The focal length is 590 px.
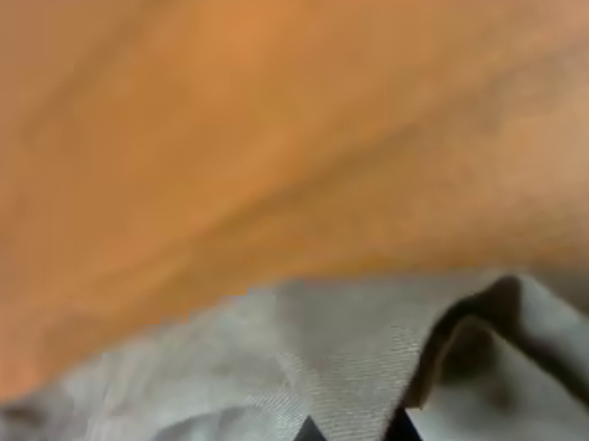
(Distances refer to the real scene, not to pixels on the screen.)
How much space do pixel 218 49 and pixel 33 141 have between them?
0.896ft

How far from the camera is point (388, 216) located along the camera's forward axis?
0.821 ft

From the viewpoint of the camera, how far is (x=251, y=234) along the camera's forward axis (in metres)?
0.318

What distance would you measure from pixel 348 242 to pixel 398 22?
0.325ft

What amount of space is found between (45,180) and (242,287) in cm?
27.6

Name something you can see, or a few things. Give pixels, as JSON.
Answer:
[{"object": "clothes", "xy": [380, 378]}]

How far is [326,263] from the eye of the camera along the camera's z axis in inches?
10.88

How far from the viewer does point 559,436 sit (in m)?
0.175

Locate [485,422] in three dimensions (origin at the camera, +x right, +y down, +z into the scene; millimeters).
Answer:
(64, 68, 191)

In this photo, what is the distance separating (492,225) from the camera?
0.214 m

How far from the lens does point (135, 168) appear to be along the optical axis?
0.408 meters

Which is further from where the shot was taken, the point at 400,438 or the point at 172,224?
the point at 172,224

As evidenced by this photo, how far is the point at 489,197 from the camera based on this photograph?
0.703ft

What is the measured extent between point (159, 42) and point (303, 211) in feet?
0.577

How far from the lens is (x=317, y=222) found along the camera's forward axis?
0.281m

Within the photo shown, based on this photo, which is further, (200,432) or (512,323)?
(200,432)

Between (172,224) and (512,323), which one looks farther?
(172,224)

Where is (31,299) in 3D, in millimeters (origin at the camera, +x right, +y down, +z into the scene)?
(-227, 69, 536)
